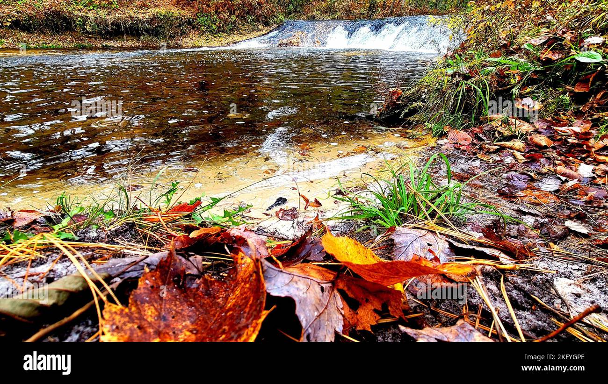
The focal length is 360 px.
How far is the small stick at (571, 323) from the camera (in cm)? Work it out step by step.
Endpoints: (536, 342), (600, 306)
Physical size ≈ 5.9 cm
Size in pixels = sqrt((600 - 536)^2 + (342 - 306)^2) = 73 px
Distance = focal length * physical size / size in pixels = 360 * 5.9 / 73 = 29.1 cm
